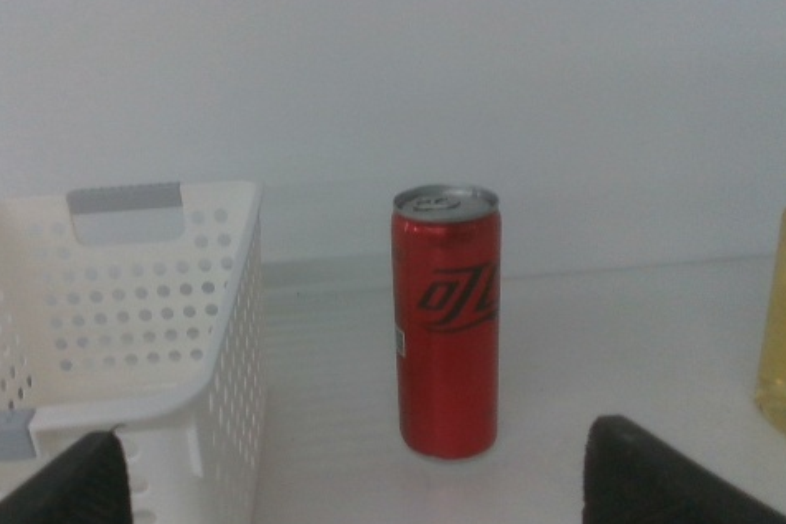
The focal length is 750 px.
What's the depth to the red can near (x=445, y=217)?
In camera coordinates, the red can near (x=445, y=217) has a depth of 0.358 m.
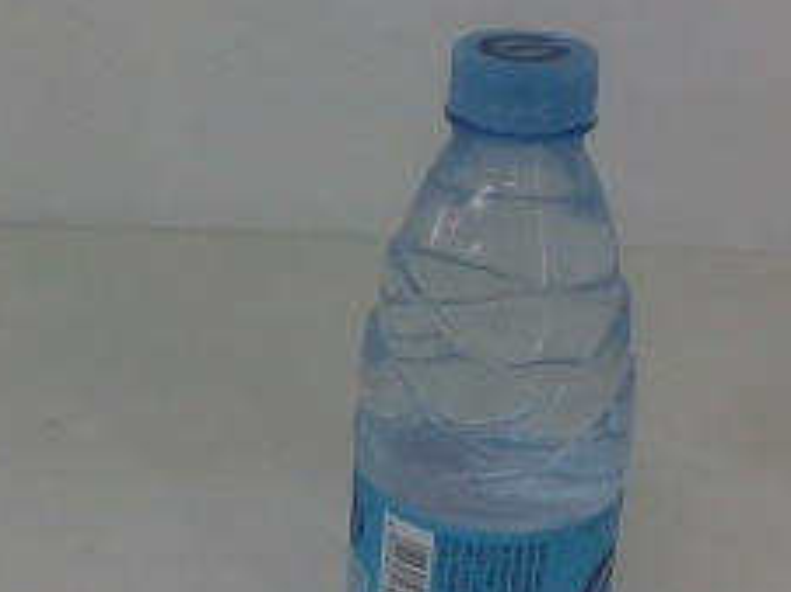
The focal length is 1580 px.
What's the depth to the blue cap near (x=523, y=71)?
In camera coordinates, the blue cap near (x=523, y=71) has a depth of 0.326 m.
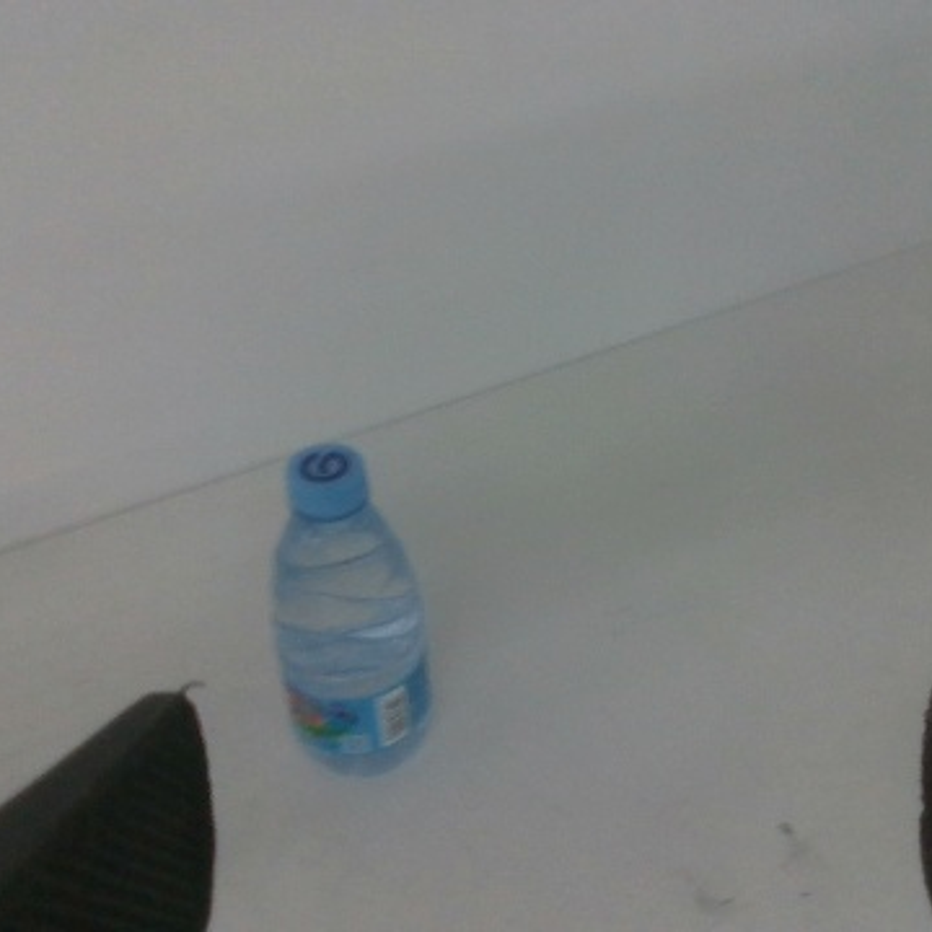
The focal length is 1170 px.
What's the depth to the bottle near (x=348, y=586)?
In camera coordinates, the bottle near (x=348, y=586) has a depth of 0.466 m.
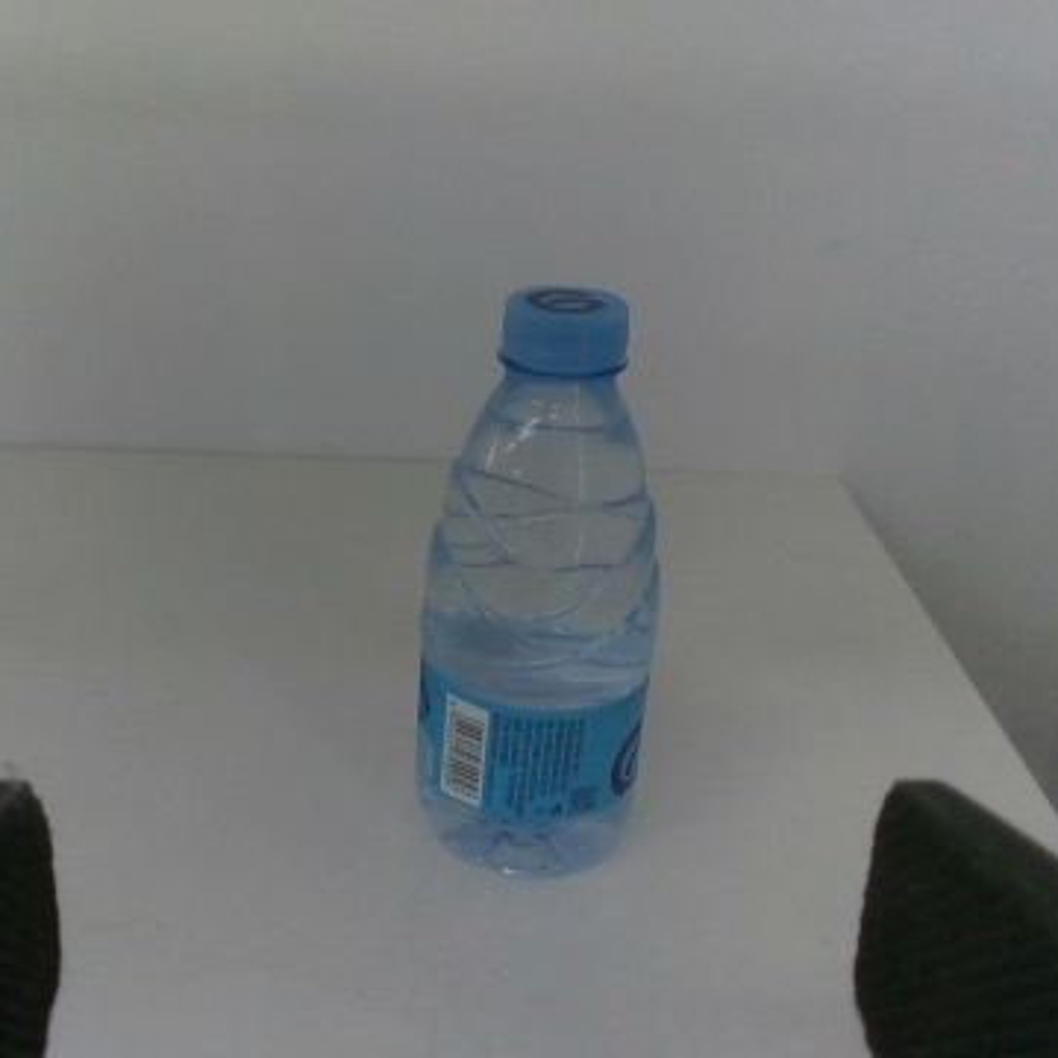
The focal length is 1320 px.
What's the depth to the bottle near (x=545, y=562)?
In camera coordinates, the bottle near (x=545, y=562) has a depth of 0.345 m.
